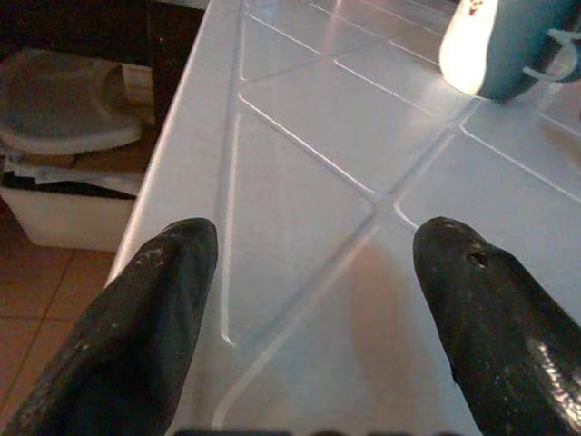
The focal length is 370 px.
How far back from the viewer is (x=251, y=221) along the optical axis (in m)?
0.136

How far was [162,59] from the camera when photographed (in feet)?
1.297

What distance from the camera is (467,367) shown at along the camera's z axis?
0.071 m

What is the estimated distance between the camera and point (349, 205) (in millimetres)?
155

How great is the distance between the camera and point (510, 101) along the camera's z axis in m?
0.296

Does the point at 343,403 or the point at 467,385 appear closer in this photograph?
the point at 467,385

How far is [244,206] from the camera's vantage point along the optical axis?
0.141m

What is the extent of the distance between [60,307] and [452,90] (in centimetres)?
83.5

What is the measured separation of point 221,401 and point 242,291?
0.033 meters

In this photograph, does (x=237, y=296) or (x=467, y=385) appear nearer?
(x=467, y=385)

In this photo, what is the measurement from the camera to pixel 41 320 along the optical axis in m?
0.753

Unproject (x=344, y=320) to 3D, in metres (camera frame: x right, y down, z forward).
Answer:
(0.015, 0.031, 0.113)

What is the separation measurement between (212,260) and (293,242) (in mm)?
40

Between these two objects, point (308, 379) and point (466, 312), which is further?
point (308, 379)

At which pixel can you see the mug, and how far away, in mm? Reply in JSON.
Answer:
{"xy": [509, 46], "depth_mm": 249}

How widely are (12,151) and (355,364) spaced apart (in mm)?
842

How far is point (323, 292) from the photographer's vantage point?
0.390ft

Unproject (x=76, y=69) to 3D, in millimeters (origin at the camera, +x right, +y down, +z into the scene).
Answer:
(-519, -354, 879)
